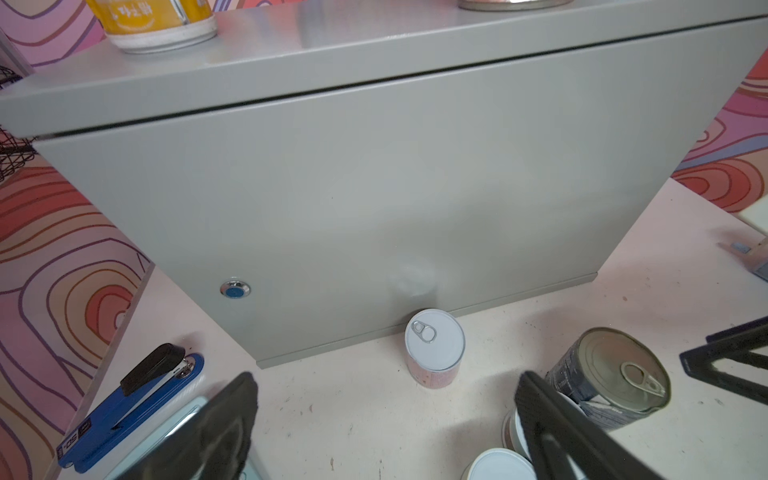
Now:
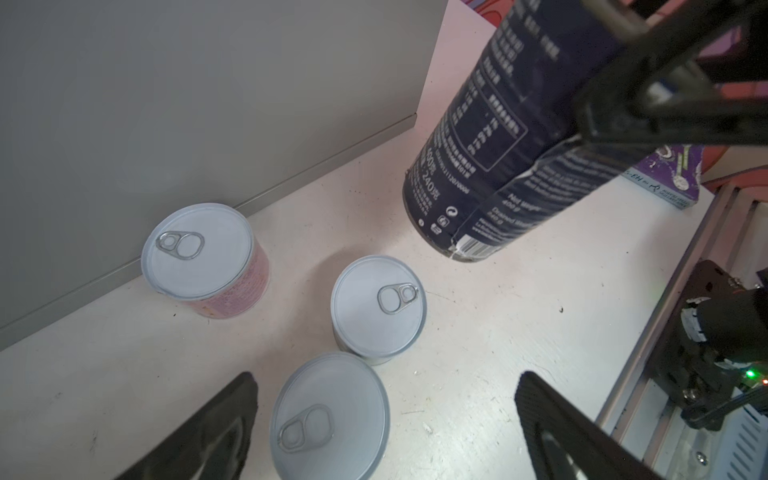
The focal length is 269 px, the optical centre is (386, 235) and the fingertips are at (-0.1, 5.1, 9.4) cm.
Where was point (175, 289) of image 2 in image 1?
[418, 358]
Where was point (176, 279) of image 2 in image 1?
[419, 352]
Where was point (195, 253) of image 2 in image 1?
[430, 340]
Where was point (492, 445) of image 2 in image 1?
out of view
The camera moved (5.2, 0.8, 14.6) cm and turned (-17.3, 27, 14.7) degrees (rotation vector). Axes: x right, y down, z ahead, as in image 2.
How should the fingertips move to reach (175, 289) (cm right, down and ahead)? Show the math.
Match in image 1: (418, 358)
Lens distortion: small
Without the rotation = (418, 358) rotated by (17.3, -27, -14.7) degrees = (310, 276)
Disparity in x = 310 − 175 = 135 px
Pixels from centre = 310 − 386 = -76 px
Depth = (focal length × move right − pixels from centre × move ahead) / disparity = (269 × 5.2 − (-76) × 14.6) / 135 = (1398.8 − (-1109.6)) / 135 = 2508.4 / 135 = 18.6 cm
Right of the camera ≈ -14.6 cm
Down from the camera ≈ 3.5 cm
From the fingertips = (right, down, depth) − fingertips = (-14.6, 3.5, 18.6) − (-0.1, 5.1, 9.4) = (-14.5, -1.6, 9.2) cm
Would the fingertips close on that exact spot? no
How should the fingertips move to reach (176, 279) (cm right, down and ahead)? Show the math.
Match in image 1: (419, 352)
Lens distortion: small
Without the rotation = (419, 352) rotated by (17.3, -27, -14.7) degrees = (309, 271)
Disparity in x = 309 − 176 = 133 px
Pixels from centre = 309 − 386 = -77 px
Depth = (focal length × move right − pixels from centre × move ahead) / disparity = (269 × 5.2 − (-77) × 14.6) / 133 = (1398.8 − (-1124.2)) / 133 = 2523 / 133 = 19.0 cm
Right of the camera ≈ -15.0 cm
Down from the camera ≈ 2.9 cm
From the fingertips = (right, down, depth) − fingertips = (-15.0, 2.9, 19.0) − (-0.1, 5.1, 9.4) = (-14.9, -2.2, 9.6) cm
Would the fingertips close on that exact spot? no
